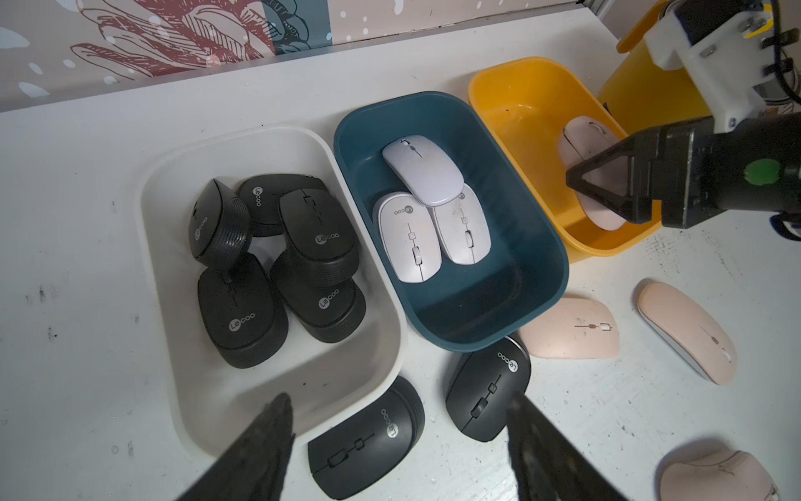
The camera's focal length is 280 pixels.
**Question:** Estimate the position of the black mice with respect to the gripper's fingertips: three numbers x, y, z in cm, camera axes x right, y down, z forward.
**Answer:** [-12.9, 0.2, 13.9]

